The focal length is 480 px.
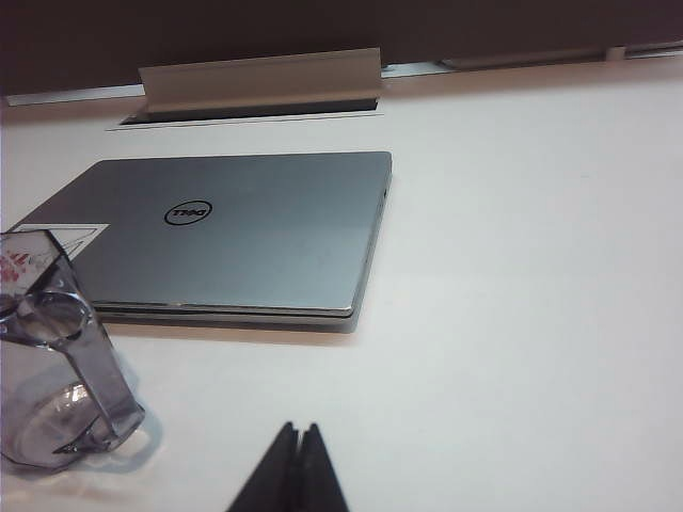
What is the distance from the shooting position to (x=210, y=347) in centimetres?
30.7

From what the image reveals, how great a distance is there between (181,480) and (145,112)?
0.639 m

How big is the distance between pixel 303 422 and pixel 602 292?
0.659ft

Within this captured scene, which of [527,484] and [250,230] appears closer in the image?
[527,484]

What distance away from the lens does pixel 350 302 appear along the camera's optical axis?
29.6 centimetres

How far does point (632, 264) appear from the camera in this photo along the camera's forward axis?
0.325 metres

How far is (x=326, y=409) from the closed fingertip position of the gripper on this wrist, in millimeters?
169

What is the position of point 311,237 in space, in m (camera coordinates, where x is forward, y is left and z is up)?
(0.359, 0.027, 0.013)

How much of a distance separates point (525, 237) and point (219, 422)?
0.815 ft

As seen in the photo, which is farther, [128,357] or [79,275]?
[79,275]

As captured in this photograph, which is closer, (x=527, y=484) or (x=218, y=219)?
(x=527, y=484)

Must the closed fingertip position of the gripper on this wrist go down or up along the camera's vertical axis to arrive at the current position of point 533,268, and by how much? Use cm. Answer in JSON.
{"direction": "up", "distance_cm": 2.8}

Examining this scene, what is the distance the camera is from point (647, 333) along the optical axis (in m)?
0.275

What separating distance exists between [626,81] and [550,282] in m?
0.426

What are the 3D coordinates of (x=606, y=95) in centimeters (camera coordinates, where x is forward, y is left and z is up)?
(57.6, -30.6, 18.8)

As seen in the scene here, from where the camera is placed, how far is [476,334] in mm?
290

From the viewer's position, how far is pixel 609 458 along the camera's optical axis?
0.718 feet

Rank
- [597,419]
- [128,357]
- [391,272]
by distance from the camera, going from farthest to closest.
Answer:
[391,272] → [128,357] → [597,419]

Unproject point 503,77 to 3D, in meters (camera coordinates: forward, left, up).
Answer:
(0.672, -0.214, 0.244)

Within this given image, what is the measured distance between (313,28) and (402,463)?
24.77 inches

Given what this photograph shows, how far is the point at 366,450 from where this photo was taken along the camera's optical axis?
236mm

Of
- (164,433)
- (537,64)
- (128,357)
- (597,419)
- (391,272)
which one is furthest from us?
(537,64)

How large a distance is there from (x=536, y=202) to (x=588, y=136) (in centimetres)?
14.6

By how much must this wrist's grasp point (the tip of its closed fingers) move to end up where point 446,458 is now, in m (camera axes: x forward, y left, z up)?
(0.132, -0.055, -0.058)

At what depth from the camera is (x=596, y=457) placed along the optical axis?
22.0 centimetres

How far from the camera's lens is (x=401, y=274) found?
13.55 inches

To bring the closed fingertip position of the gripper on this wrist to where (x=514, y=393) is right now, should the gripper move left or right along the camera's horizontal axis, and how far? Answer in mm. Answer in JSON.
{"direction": "right", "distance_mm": 96}
